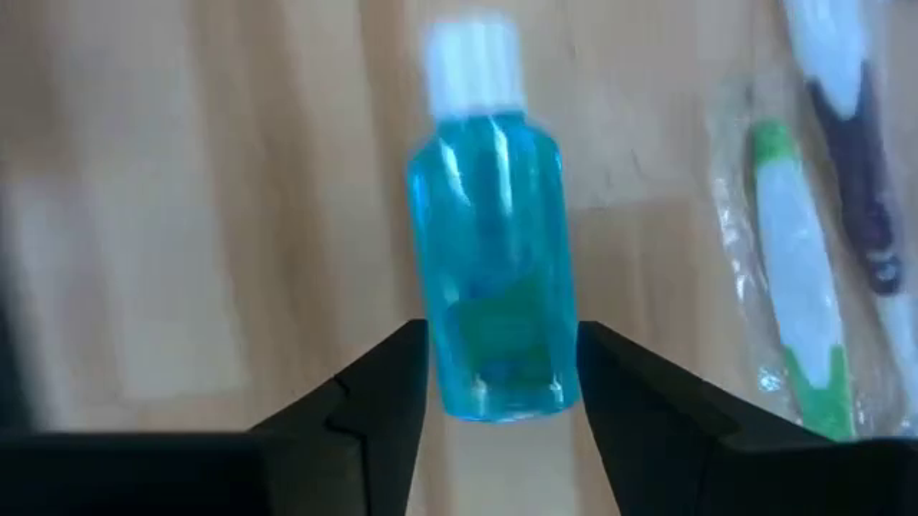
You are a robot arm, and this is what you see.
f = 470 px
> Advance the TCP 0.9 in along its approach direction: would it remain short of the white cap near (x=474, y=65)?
no
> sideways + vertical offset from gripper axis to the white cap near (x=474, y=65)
Move the gripper 0.7 cm left and 6.0 cm up.
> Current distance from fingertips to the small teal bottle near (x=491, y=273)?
Looks like 1.7 cm.
